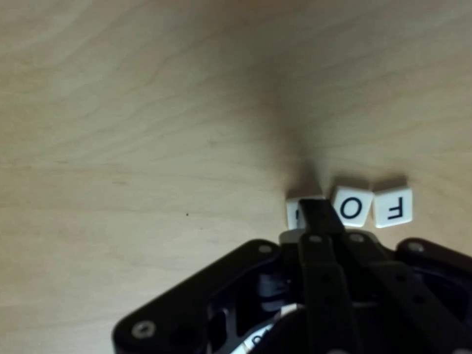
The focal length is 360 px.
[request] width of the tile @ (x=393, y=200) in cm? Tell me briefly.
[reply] I'd say 1.9 cm.
